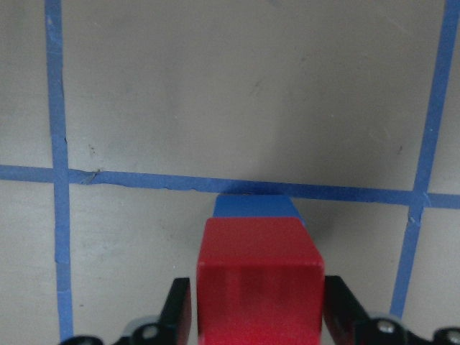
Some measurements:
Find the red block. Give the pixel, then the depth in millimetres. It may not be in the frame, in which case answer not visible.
259,288, 129 millimetres
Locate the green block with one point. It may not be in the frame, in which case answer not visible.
not visible
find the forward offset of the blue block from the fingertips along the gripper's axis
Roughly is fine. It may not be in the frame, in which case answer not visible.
39 millimetres
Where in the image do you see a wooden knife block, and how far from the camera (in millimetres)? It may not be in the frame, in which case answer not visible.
not visible
